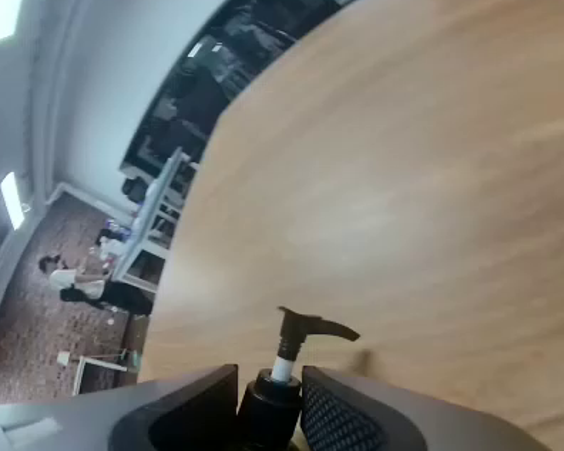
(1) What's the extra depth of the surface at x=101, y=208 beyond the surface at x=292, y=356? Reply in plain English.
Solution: The additional distance from the camera to the surface at x=101, y=208, beyond the surface at x=292, y=356, is 2.84 meters.
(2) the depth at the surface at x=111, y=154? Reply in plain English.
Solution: The picture puts the surface at x=111, y=154 at a depth of 2.37 meters.
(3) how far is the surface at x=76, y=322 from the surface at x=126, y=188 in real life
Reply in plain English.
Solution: As the crow flies, the surface at x=126, y=188 to the surface at x=76, y=322 is 2.05 meters.
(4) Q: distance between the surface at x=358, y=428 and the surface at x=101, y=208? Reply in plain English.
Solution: The Euclidean distance from the surface at x=358, y=428 to the surface at x=101, y=208 measures 4.15 meters.
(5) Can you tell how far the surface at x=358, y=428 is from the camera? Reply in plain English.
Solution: In this image, the depth of the surface at x=358, y=428 is roughly 0.05 meters.
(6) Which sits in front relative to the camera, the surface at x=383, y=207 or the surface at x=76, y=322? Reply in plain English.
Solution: In the comparison between the surface at x=383, y=207 and the surface at x=76, y=322, the closer to the camera is the surface at x=383, y=207.
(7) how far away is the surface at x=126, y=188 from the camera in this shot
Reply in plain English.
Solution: Seen from the camera, the surface at x=126, y=188 lies at a depth of 2.61 meters.
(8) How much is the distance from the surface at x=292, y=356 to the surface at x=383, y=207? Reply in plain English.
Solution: The straight-line distance between the surface at x=292, y=356 and the surface at x=383, y=207 is 0.11 meters.
